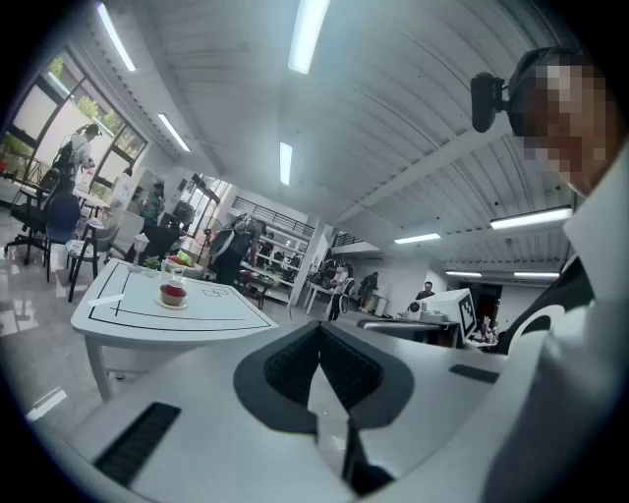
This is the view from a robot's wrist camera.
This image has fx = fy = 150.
Q: what depth is the spot at x=238, y=315 at
Report lengths in cm. A rough figure will do. Tell me briefly.
A: Maybe 65 centimetres.
Q: what depth is the spot at x=325, y=199 at
Report lengths in cm. A rough figure will do. Tell me briefly.
A: Maybe 363 centimetres.
Q: what depth is the spot at x=373, y=260 at
Report lengths in cm. A rough figure will do. Tell me briefly.
A: Maybe 620 centimetres.
Q: what depth is the spot at x=429, y=265 at
Report lengths in cm. A rough figure will do. Tell me briefly.
A: Maybe 429 centimetres.
Q: what depth is the spot at x=220, y=149 at
Report lengths in cm. A rough figure will do. Tell me briefly.
A: Maybe 266 centimetres.
Q: what depth is the spot at x=443, y=223 at
Report lengths in cm. A rough figure will do. Tell me briefly.
A: Maybe 254 centimetres.
